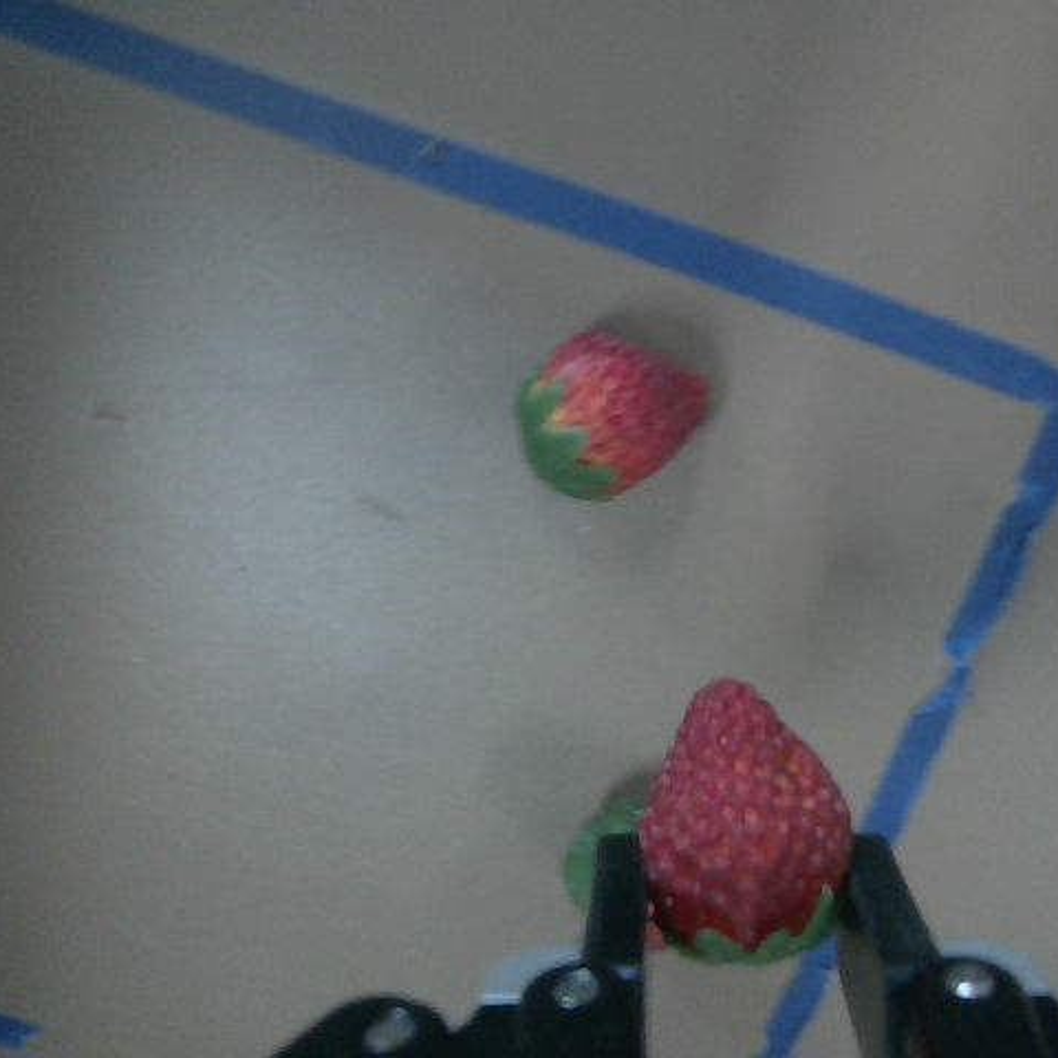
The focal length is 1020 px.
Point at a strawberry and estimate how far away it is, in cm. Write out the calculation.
Pixel: (609, 408)
Opposite edges: (550, 481), (652, 354)
Span in the image = √((652 - 550)² + (481 - 354)²) = 163 px
True span ≈ 3.0 cm
Depth = focal length · true span / span in the image = 1020 · 3.0 / 163 = 18.8 cm
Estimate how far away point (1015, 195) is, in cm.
19.9
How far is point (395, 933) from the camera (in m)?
0.245
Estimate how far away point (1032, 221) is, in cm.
20.0
